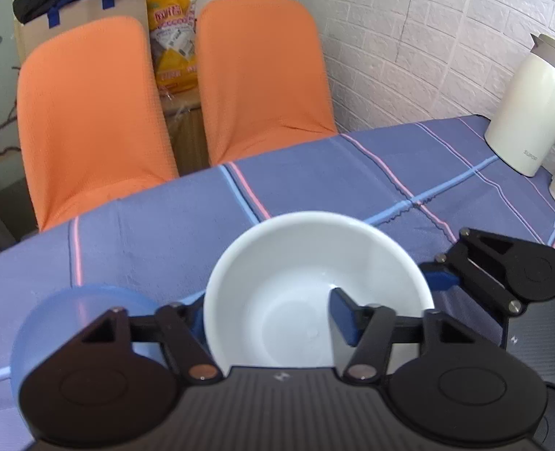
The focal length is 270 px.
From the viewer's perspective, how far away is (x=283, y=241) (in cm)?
14.5

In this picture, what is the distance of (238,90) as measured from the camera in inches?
23.59

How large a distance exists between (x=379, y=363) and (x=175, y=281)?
0.472ft

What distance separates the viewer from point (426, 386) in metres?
0.049

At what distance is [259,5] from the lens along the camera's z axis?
514mm

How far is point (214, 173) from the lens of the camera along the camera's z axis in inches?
9.46

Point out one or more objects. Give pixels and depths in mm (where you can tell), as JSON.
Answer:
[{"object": "white bowl", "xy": [312, 294], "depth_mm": 155}, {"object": "blue striped tablecloth", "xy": [312, 174], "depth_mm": 249}, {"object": "blue bowl", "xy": [69, 313]}, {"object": "white kettle", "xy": [523, 109]}]

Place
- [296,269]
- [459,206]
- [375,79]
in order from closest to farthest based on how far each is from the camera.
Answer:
[296,269] < [459,206] < [375,79]

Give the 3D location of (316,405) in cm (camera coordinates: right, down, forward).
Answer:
(0.8, 3.9, 4.9)

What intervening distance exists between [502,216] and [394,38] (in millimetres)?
597

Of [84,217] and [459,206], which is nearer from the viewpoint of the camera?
[84,217]

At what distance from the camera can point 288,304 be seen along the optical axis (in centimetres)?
15.2

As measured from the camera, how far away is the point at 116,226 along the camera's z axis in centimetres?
19.3

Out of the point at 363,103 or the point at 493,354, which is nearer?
the point at 493,354

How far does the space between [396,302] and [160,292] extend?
145 mm

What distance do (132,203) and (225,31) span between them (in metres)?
0.531

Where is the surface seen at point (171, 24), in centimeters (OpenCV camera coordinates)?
(-36.1, -67.4, 66.9)

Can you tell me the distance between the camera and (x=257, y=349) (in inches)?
5.38
